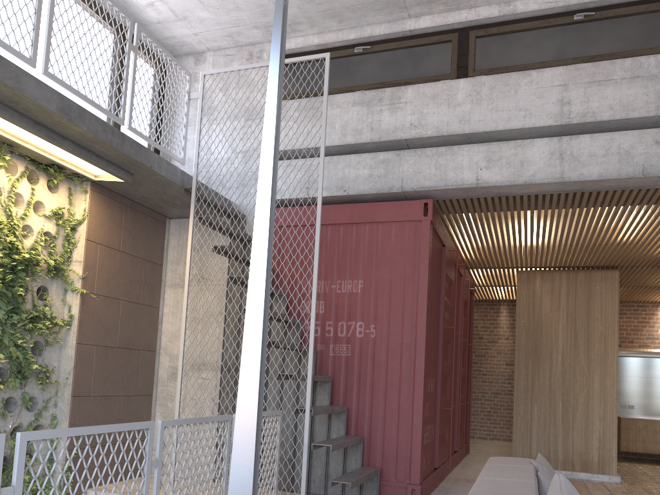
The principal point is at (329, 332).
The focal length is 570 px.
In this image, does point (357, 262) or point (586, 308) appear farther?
point (586, 308)

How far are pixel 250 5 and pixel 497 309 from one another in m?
8.99

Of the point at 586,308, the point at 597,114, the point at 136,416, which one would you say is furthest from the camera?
the point at 586,308

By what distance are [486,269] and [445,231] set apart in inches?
116

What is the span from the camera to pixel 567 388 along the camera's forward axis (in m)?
8.70

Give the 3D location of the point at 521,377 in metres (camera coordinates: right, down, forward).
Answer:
(3.02, 0.71, 8.94)

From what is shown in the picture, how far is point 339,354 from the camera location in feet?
19.6

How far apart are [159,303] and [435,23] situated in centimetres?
425

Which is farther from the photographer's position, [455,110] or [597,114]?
[455,110]

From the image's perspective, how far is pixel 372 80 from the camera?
614cm

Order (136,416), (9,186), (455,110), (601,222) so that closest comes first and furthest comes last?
(9,186) < (455,110) < (136,416) < (601,222)

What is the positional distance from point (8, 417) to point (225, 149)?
3667mm

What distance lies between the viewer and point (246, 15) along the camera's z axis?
6056mm

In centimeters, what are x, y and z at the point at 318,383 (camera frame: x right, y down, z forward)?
(-12, 53, 591)

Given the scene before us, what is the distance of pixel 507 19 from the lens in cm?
569

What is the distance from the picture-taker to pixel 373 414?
580 cm

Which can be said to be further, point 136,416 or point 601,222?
point 601,222

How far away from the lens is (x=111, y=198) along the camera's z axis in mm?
5760

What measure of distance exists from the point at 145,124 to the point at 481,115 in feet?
12.4

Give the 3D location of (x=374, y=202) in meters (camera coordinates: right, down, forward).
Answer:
(0.47, -1.38, 5.99)

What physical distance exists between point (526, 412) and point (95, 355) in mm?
6407

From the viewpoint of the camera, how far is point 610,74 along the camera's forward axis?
5.24 metres

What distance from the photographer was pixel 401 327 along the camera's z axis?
5802 mm
